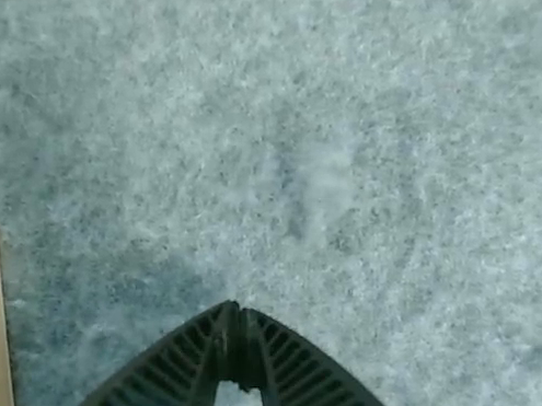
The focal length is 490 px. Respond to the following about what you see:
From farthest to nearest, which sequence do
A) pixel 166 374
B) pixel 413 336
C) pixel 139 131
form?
1. pixel 139 131
2. pixel 413 336
3. pixel 166 374

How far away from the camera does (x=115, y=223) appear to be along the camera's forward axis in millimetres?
168

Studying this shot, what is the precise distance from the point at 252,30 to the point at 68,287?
107 millimetres

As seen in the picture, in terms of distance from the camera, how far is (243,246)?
0.160 metres

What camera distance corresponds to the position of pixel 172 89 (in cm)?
17.0

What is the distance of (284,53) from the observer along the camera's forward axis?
0.543ft

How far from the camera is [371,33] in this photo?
0.162 m

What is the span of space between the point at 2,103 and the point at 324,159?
0.117 metres

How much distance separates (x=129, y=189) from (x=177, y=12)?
0.207ft

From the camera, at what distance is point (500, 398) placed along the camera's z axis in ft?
0.471

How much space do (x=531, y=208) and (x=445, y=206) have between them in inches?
0.97

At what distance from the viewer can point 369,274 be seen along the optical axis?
0.153 metres

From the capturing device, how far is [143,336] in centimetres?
16.2

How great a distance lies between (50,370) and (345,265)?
105mm

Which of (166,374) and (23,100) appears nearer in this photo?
(166,374)

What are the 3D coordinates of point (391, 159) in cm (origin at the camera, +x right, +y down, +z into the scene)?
(3.8, -1.4, 15.6)

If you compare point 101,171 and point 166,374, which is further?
point 101,171

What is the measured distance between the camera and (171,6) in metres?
0.174

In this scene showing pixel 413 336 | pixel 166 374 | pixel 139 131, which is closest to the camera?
pixel 166 374

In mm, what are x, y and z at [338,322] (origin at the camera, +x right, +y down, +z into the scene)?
(21, 37, 153)

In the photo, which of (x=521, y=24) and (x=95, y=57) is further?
(x=95, y=57)

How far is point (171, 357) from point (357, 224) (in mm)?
74

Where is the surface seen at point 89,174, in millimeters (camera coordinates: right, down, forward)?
(-63, -10, 171)
